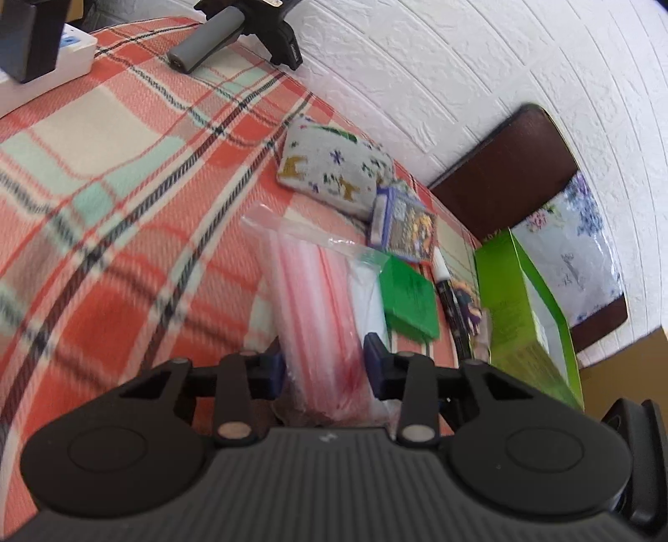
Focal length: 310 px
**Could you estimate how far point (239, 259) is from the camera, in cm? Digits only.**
17.0

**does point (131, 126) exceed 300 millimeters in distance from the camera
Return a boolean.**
False

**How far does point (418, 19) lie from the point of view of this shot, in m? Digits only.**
0.300

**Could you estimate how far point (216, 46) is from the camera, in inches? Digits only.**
9.1

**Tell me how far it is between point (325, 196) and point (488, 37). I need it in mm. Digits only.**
348

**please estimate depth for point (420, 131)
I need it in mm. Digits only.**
422

